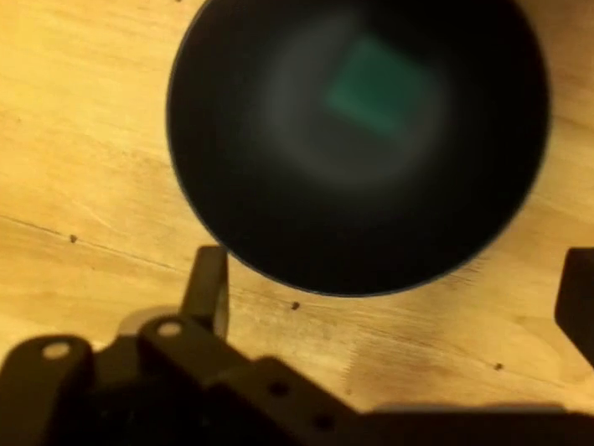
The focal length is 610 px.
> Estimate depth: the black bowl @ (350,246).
13.4 inches
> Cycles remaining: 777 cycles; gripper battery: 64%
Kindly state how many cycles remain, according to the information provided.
777 cycles
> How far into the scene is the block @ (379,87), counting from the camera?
13.0 inches
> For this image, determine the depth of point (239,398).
3.4 inches
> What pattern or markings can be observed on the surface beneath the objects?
Wood grain with small dark spots
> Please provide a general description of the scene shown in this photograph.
The view looks down on a light wooden surface, where a round black bowl holds a blurry green block-like object. Dark parts of a gripper are visible along the lower left and at the right edge.
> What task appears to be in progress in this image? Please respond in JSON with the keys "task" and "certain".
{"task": "placing an object into a bowl or retrieving it from the bowl", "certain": false}
